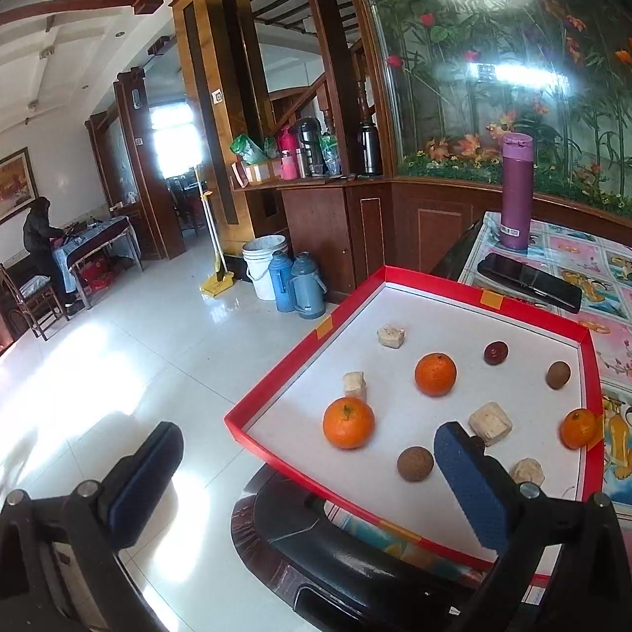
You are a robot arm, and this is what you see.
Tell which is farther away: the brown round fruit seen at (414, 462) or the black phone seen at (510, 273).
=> the black phone
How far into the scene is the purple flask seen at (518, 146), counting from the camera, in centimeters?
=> 35.1 cm
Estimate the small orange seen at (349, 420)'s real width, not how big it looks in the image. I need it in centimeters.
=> 3.4 cm
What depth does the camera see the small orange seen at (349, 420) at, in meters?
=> 0.187 m
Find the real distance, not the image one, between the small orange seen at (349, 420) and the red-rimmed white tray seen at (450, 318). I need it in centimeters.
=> 18.9 cm
